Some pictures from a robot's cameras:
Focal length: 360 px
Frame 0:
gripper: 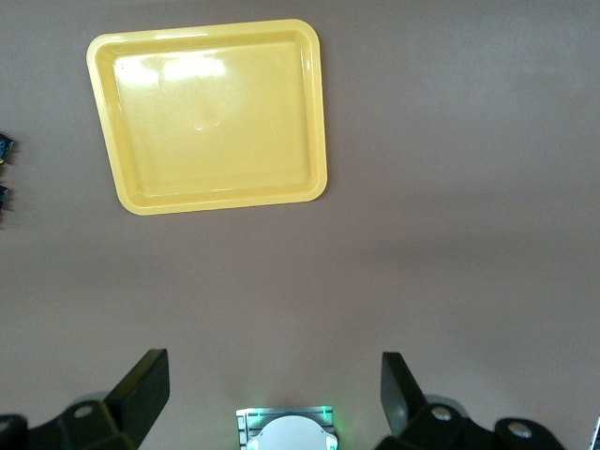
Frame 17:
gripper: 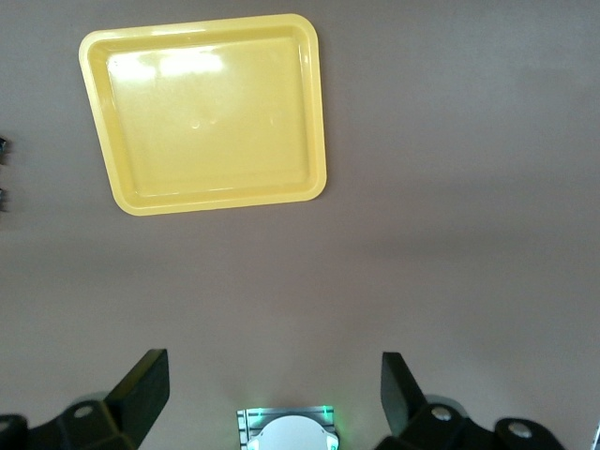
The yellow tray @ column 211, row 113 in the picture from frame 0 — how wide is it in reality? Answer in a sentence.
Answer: For the yellow tray @ column 211, row 113 in the picture from frame 0, the width is 336 millimeters.
